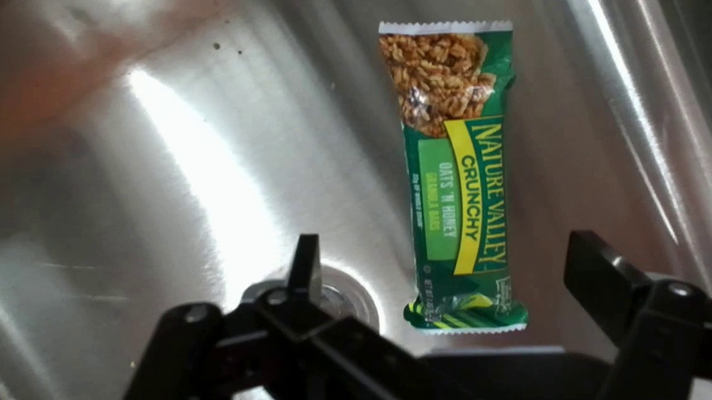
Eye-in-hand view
Question: How far is the point at (150, 152) from the point at (199, 135)?
Options: 25 millimetres | 83 millimetres | 45 millimetres | 13 millimetres
Answer: 25 millimetres

Question: What's the depth to the point at (313, 90)?
Options: 42 millimetres | 197 millimetres | 91 millimetres
Answer: 197 millimetres

Question: At what distance from the camera does the point at (594, 285) appear?
Options: 235 millimetres | 142 millimetres
Answer: 142 millimetres

Question: Tell me how far it is between the point at (313, 90) and the point at (594, 285).
Options: 129 millimetres | 218 millimetres
Answer: 129 millimetres

Question: How far is the point at (367, 152) away from the point at (369, 387)?
Options: 83 millimetres | 132 millimetres
Answer: 132 millimetres

Question: How far into the scene is the point at (253, 183), counting from the camera?
Options: 209 millimetres | 384 millimetres
Answer: 209 millimetres

Question: Could you estimate how far the point at (367, 152) is from the camera?
Options: 422 millimetres | 200 millimetres
Answer: 200 millimetres

